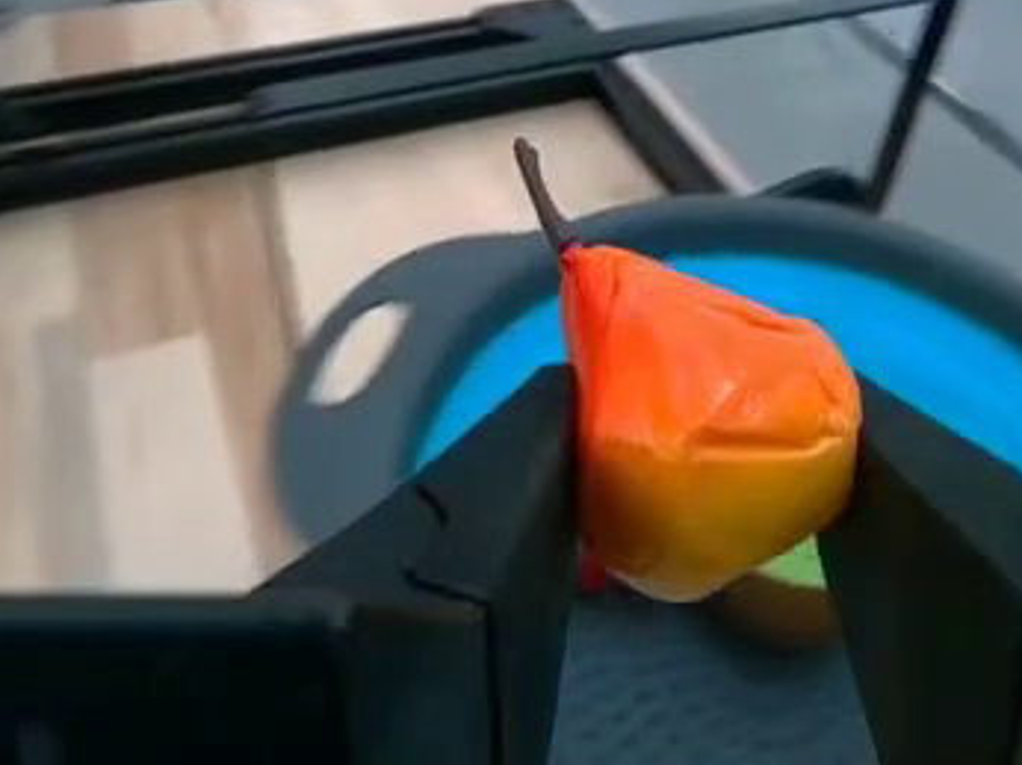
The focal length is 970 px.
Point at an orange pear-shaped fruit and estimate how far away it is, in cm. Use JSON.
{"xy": [719, 397], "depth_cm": 8.4}
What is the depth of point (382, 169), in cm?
48.3
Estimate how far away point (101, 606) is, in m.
0.036
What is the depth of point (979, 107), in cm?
220.6
